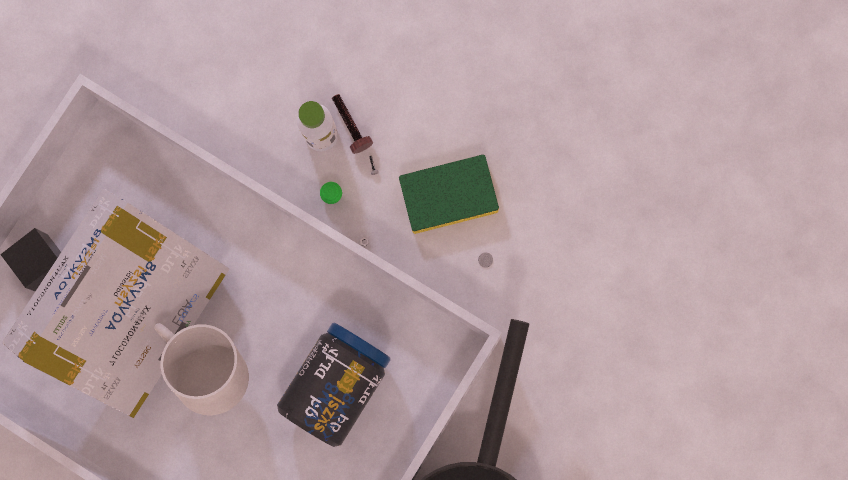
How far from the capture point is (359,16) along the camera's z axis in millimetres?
1748

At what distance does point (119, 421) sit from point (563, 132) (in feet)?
2.139

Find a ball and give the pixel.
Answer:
(331,192)

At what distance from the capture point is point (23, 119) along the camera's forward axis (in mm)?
1744

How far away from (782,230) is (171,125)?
2.530 feet

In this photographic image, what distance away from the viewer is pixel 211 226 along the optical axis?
1710 millimetres

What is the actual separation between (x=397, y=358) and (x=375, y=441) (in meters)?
0.103

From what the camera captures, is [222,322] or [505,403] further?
[222,322]

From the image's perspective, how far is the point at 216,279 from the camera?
1.651 m

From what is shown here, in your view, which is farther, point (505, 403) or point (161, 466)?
point (161, 466)

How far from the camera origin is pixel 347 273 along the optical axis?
1.695m

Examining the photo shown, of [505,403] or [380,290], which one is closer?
[505,403]

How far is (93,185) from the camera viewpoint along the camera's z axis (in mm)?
1724

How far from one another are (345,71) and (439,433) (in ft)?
1.561

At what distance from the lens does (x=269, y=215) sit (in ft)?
5.609

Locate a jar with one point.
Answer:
(333, 385)

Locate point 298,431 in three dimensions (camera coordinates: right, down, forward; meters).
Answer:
(-0.152, 0.232, 1.667)

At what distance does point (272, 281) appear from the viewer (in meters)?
1.697

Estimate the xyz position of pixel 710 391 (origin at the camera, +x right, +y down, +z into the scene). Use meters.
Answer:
(0.346, 0.183, 1.659)
